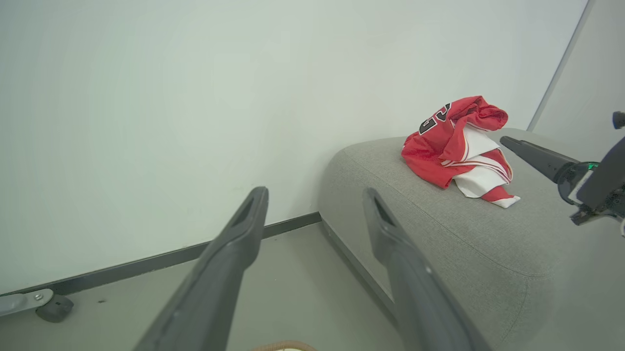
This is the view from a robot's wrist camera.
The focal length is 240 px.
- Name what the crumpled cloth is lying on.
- A padded, upholstered seat
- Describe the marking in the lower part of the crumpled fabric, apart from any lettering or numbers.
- Stripes
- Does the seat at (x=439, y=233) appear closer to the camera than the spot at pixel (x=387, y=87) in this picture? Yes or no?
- Yes
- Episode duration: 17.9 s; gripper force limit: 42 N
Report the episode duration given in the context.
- The episode duration is 17.9 s.
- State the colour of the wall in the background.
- The wall is white.
